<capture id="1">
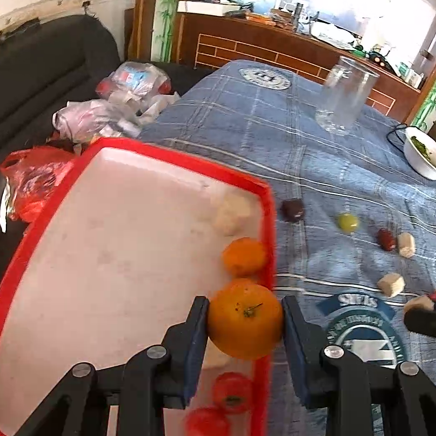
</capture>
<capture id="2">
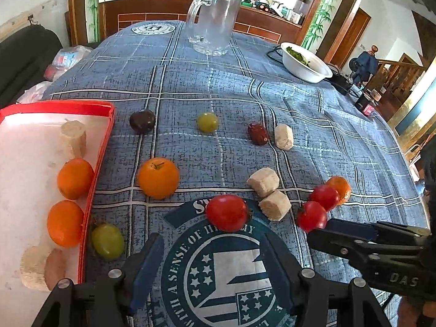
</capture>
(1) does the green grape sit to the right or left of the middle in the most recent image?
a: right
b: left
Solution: b: left
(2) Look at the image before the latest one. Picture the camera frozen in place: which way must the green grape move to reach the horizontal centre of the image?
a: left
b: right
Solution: a: left
